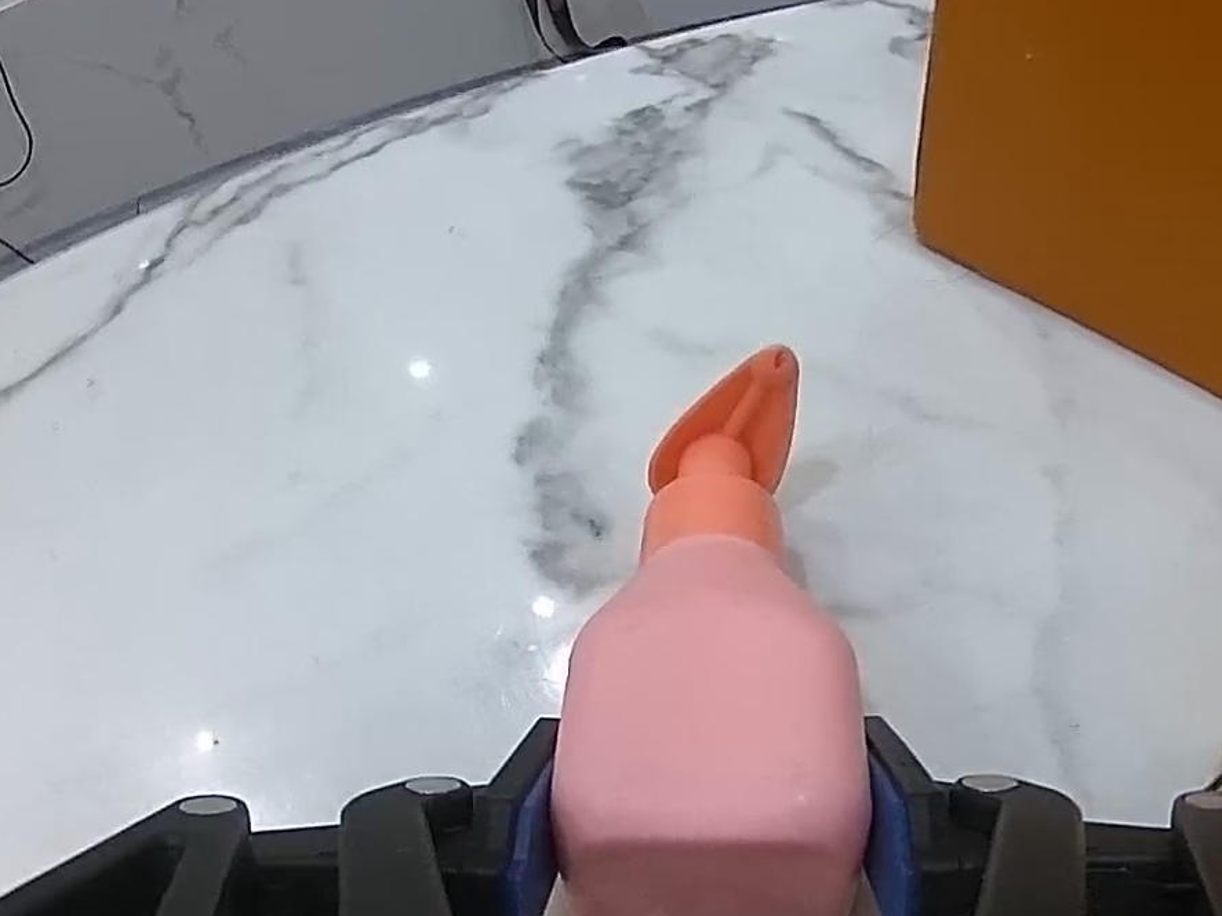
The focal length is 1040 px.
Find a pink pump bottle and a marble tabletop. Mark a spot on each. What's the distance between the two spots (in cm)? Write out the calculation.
Pink pump bottle: at (708, 748), depth ≈ 11.6 cm
Marble tabletop: at (192, 458), depth ≈ 23.0 cm
Gap in the image plane ≈ 13.4 cm
Depth gap = 23.0 - 11.6 = 11.4 cm
Distance = sqrt(gap in the image plane^2 + depth gap^2) = sqrt(13.4^2 + 11.4^2) = 17.6 cm
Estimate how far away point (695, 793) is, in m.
0.112
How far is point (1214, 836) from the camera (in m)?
0.084
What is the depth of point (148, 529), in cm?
21.6
